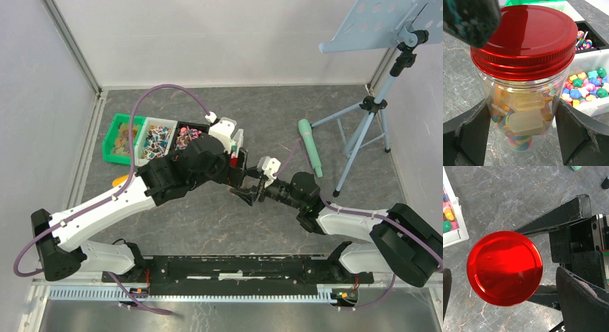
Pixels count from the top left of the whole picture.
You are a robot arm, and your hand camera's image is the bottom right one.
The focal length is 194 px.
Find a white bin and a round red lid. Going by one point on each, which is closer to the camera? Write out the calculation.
White bin: at (455, 217), depth ≈ 33.8 cm
Round red lid: at (505, 268), depth ≈ 15.5 cm
Compare the depths: 15.5 < 33.8
Answer: round red lid
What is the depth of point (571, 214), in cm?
16.7
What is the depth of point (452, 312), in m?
0.37
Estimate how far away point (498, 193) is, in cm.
40.8
